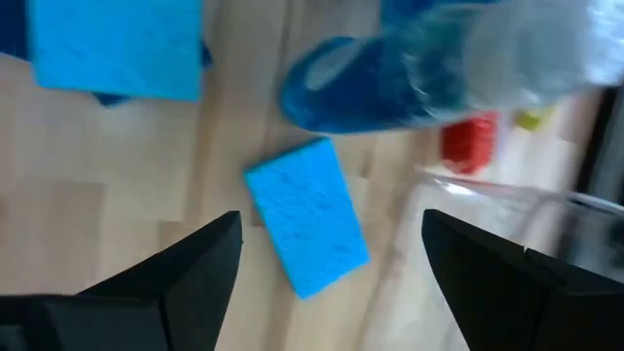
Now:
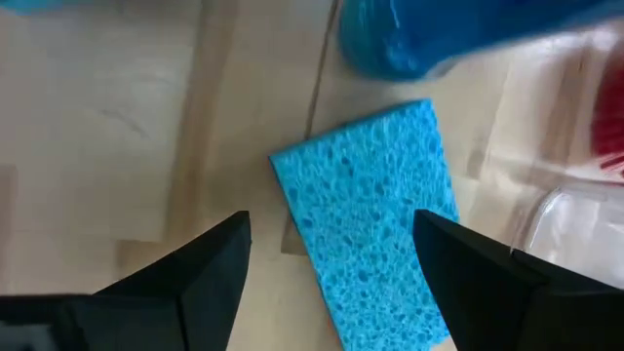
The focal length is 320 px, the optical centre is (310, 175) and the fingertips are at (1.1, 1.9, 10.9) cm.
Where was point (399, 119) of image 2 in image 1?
[311, 150]
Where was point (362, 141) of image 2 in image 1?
[291, 163]
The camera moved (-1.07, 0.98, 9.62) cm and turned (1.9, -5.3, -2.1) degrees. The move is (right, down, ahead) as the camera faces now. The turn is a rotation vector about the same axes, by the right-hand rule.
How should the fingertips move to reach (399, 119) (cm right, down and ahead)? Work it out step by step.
Match in image 1: (311, 150)
Lens distortion: small
With the camera's turn undone = (311, 150) rotated by (-1.9, 5.3, 2.1) degrees = (341, 161)
Disparity in x = 341 - 399 = -58 px
Pixels from centre = 341 - 310 = 31 px
Depth = (focal length · move right - pixels from centre · move ahead) / disparity = (320 · (-1.07) - 31 · 9.62) / (-58) = (-342.4 - 298.22) / (-58) = -640.62 / (-58) = 11.0 cm
Right of the camera = (x - centre x) · depth / focal length = (399 - 310) · 11.0 / 320 = 3.1 cm
Down from the camera = (y - centre y) · depth / focal length = (119 - 175) · 11.0 / 320 = -1.9 cm
Offset = (right, down, depth) - fingertips = (3.1, -1.9, 11.0) - (1.1, 1.9, 10.9) = (2.0, -3.8, 0.1) cm
Would the fingertips close on that exact spot? no
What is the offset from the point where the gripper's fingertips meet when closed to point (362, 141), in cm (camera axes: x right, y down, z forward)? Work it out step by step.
Match in image 1: (291, 163)
Lens distortion: small
With the camera's turn undone = (291, 163) rotated by (-1.9, 5.3, 2.1) degrees = (321, 173)
Disparity in x = 321 - 362 = -41 px
Pixels from centre = 321 - 310 = 11 px
Depth = (focal length · move right - pixels from centre · move ahead) / disparity = (320 · (-1.07) - 11 · 9.62) / (-41) = (-342.4 - 105.82) / (-41) = -448.22 / (-41) = 10.9 cm
Right of the camera = (x - centre x) · depth / focal length = (362 - 310) · 10.9 / 320 = 1.8 cm
Down from the camera = (y - centre y) · depth / focal length = (141 - 175) · 10.9 / 320 = -1.2 cm
Offset = (right, down, depth) - fingertips = (1.8, -1.2, 10.9) - (1.1, 1.9, 10.9) = (0.7, -3.1, 0.0) cm
Would the fingertips close on that exact spot? no
